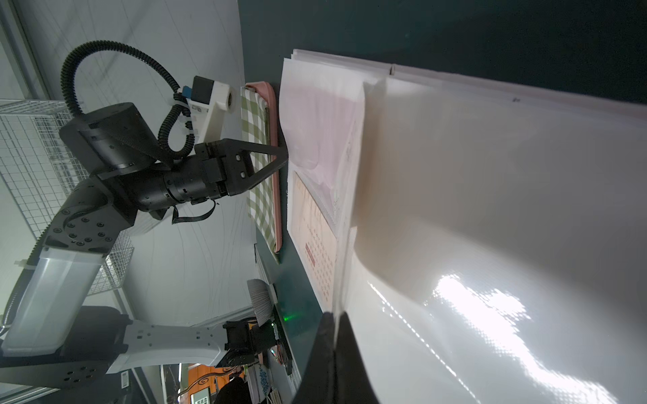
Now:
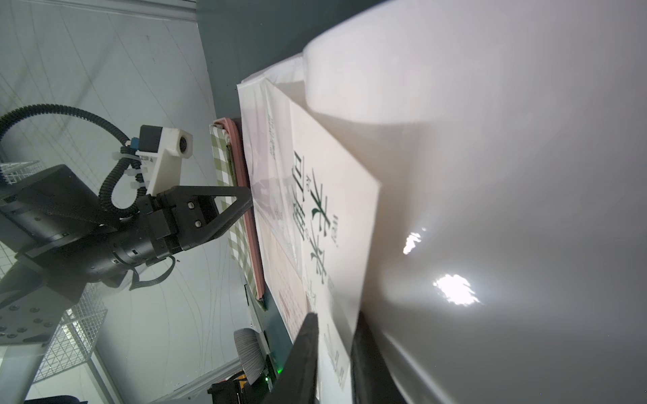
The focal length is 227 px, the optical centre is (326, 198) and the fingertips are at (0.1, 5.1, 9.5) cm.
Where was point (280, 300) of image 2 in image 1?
[305, 252]
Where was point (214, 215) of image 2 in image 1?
[252, 170]
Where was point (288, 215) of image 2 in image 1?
[333, 171]
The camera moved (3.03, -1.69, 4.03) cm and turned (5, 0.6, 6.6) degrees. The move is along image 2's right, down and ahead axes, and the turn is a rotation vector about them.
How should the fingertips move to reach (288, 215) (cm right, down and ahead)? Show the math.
In image 1: (333, 171)
Lens distortion: small
Corrected for the turn = (333, 171) rotated by (-5, -0.6, -6.6) degrees = (329, 190)
Shift in x = 329 - 288 = 41 px
Pixels from centre = 329 - 326 = 3 px
Depth = (focal length * move right - pixels from centre * move ahead) / shift = (227 * 3.03 - 3 * 4.03) / 41 = (687.81 - 12.09) / 41 = 675.72 / 41 = 16.5 cm
Right of the camera = (x - centre x) * depth / focal length = (288 - 326) * 16.5 / 227 = -2.8 cm
Down from the camera = (y - centre y) * depth / focal length = (215 - 198) * 16.5 / 227 = 1.2 cm
From the fingertips = (right, down, depth) - fingertips = (-2.8, 1.2, 16.5) - (0.1, 5.1, 9.5) = (-2.9, -3.9, 7.0) cm
If I closed now, would that point be between the fingertips? no
